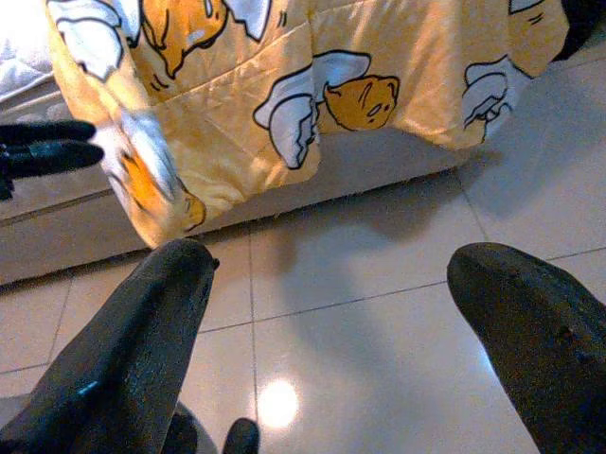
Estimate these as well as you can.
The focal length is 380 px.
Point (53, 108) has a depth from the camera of 25.9 inches.
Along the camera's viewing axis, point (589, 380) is 2.4 inches out.
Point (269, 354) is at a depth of 31.3 inches.
